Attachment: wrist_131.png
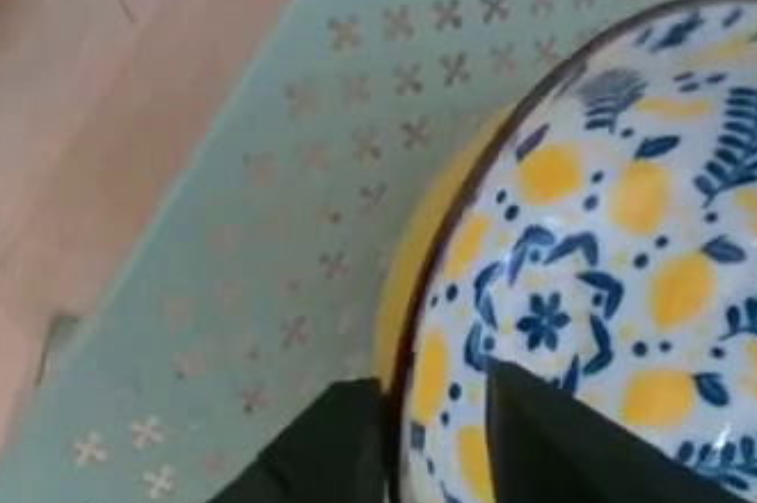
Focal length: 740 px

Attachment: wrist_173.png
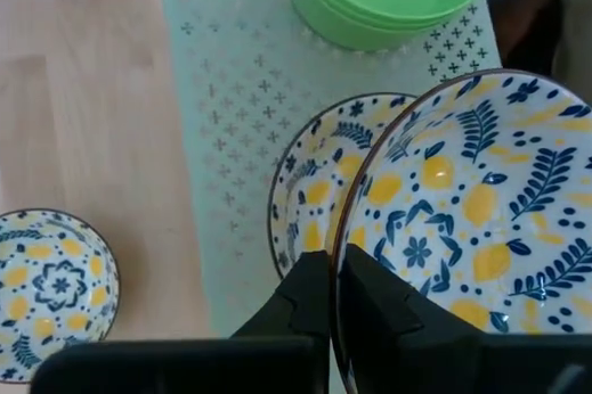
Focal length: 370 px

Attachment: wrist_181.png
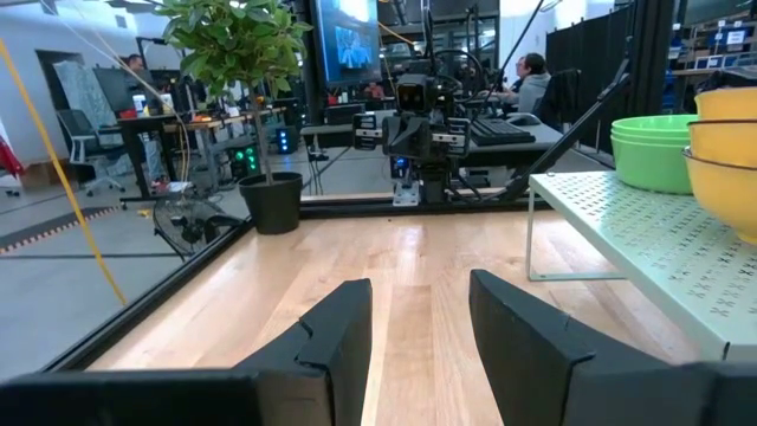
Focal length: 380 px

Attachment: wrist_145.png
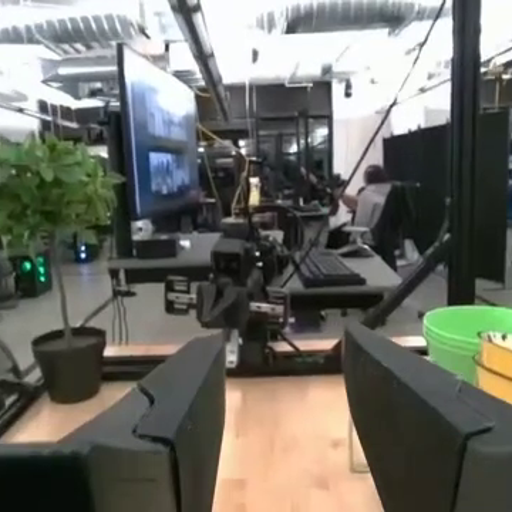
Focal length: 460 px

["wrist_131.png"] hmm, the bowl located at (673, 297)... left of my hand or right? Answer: Right.
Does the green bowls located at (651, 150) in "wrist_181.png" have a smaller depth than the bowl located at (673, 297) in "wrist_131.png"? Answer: No.
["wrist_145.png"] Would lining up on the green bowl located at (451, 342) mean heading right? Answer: Yes.
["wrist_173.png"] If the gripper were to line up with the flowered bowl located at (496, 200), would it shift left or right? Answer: Right.
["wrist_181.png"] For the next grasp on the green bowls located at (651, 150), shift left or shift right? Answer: Right.
